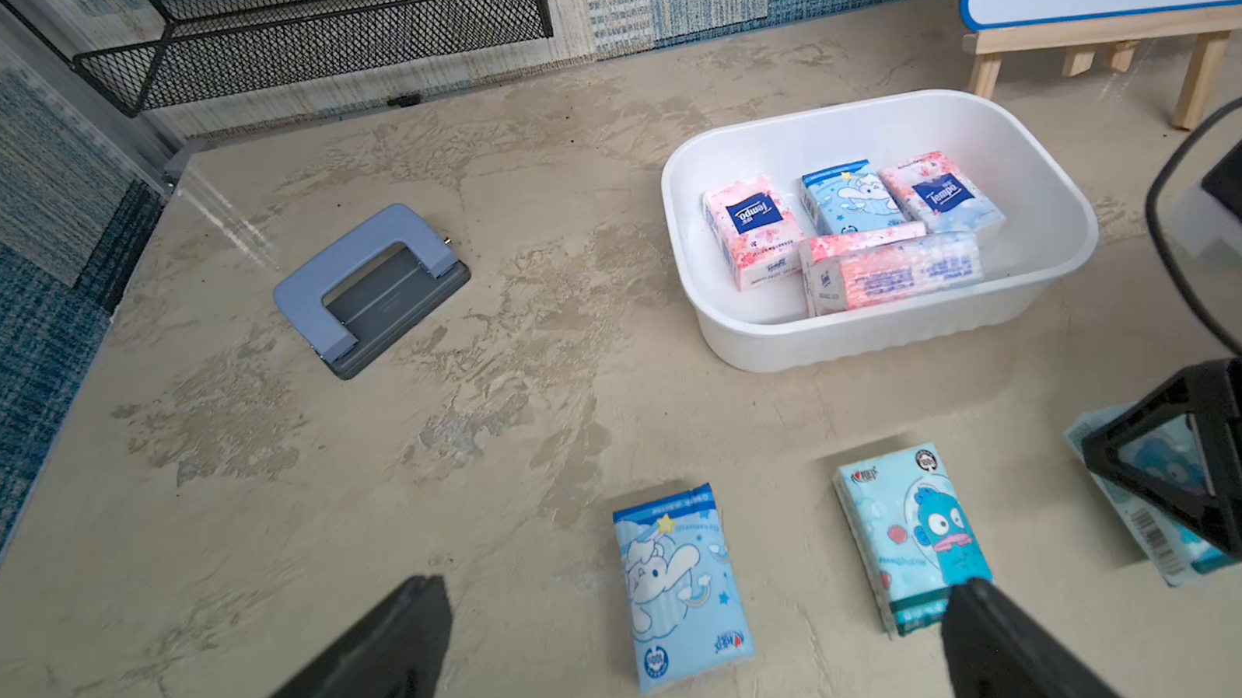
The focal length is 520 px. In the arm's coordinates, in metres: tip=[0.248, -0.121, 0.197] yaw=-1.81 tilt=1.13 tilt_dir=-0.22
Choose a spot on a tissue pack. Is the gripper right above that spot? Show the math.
Tissue pack: pixel (897, 497)
Where the gripper would land: (717, 685)
Error right in the image ≈ 0.089 m
Error up in the image ≈ 0.068 m
Image right, in the arm's axes = (cos(yaw), sin(yaw)) = (cos(-1.81), sin(-1.81)) = (-0.237, -0.972)
Image up, in the arm's axes = (-sin(yaw), cos(yaw)) = (0.972, -0.237)
Move = error right · image right + error up · image up = 0.089 · (-0.237, -0.972) + 0.068 · (0.972, -0.237) = (0.045, -0.103) m
New position = tip + move = (0.248, -0.121) + (0.045, -0.103) = (0.293, -0.224) m
Length of the move = √(0.045² + (-0.103)²) = 0.112 m
Lined up (within 0.02 m)? 0.112 ≥ 0.02, so no
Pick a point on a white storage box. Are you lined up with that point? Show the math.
White storage box: pixel (762, 334)
Where the gripper would land: (717, 685)
Error right in the image ≈ 0.027 m
Error up in the image ≈ 0.133 m
Image right, in the arm's axes = (cos(yaw), sin(yaw)) = (cos(-1.81), sin(-1.81)) = (-0.237, -0.972)
Image up, in the arm's axes = (-sin(yaw), cos(yaw)) = (0.972, -0.237)
Move = error right · image right + error up · image up = 0.027 · (-0.237, -0.972) + 0.133 · (0.972, -0.237) = (0.123, -0.058) m
New position = tip + move = (0.248, -0.121) + (0.123, -0.058) = (0.371, -0.179) m
Length of the move = √(0.123² + (-0.058)²) = 0.136 m
Lined up (within 0.02 m)? 0.136 ≥ 0.02, so no
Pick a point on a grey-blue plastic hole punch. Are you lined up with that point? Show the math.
Grey-blue plastic hole punch: pixel (353, 325)
Where the gripper would land: (717, 685)
Error right in the image ≈ -0.236 m
Error up in the image ≈ 0.188 m
Image right, in the arm's axes = (cos(yaw), sin(yaw)) = (cos(-1.81), sin(-1.81)) = (-0.237, -0.972)
Image up, in the arm's axes = (-sin(yaw), cos(yaw)) = (0.972, -0.237)
Move = error right · image right + error up · image up = -0.236 · (-0.237, -0.972) + 0.188 · (0.972, -0.237) = (0.239, 0.185) m
New position = tip + move = (0.248, -0.121) + (0.239, 0.185) = (0.487, 0.064) m
Length of the move = √(0.239² + 0.185²) = 0.302 m
Lined up (within 0.02 m)? 0.302 ≥ 0.02, so no
